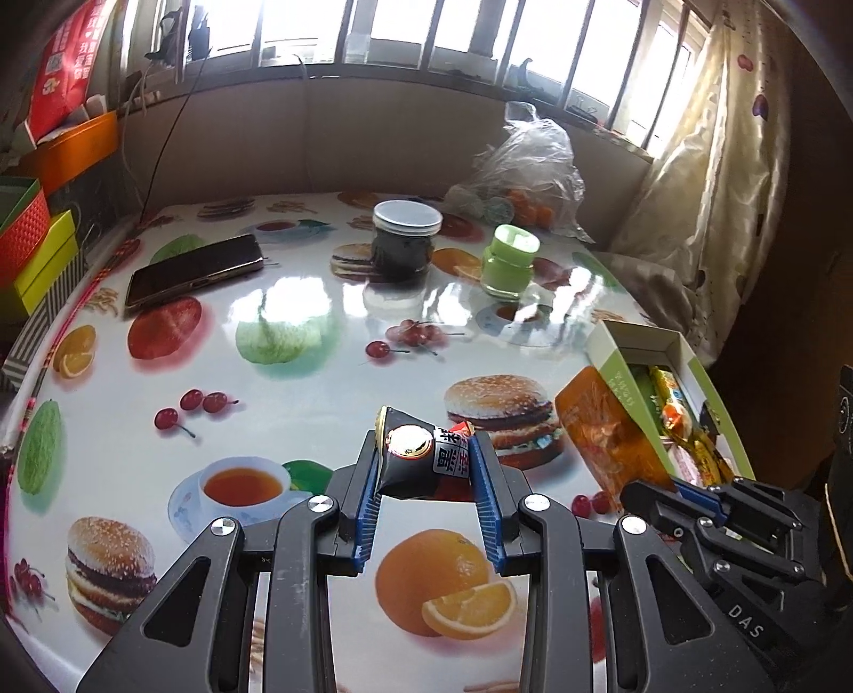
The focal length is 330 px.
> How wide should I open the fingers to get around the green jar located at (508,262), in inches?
2.0
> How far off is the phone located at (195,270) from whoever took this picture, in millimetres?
271
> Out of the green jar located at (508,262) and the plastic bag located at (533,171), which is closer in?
green jar
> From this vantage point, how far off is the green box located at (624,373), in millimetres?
241
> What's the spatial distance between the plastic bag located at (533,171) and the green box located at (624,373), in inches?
12.9
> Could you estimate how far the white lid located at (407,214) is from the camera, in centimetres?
30.7
